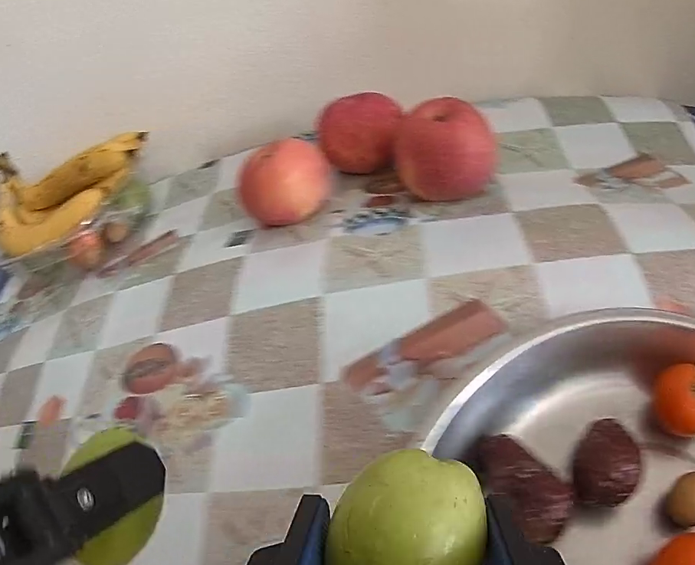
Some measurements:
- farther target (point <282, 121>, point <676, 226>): point <282, 121>
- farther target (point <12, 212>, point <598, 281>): point <12, 212>
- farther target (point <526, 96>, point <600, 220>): point <526, 96>
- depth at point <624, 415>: 20.3 centimetres
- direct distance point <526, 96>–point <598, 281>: 28.1 centimetres
